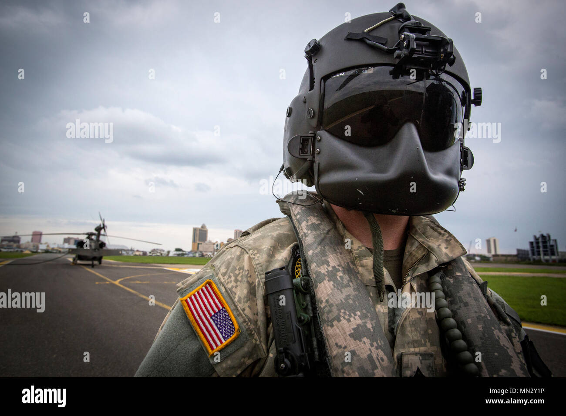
Measured from the camera, the black helmet at column 382, row 116 is 0.527 meters away.
In camera coordinates, the vest strap at column 339, row 297 has a depth of 0.462 meters.
The vest strap at column 339, row 297 and the camouflage uniform at column 254, row 308 sit about 0.126 meters from each other.
From where the picture was taken, the camouflage uniform at column 254, row 308 is about 0.482 meters away.
The spot at column 397, row 115 appears at a camera distance of 0.524 meters.
The camera is separated from the spot at column 387, row 142 by 0.525 meters.
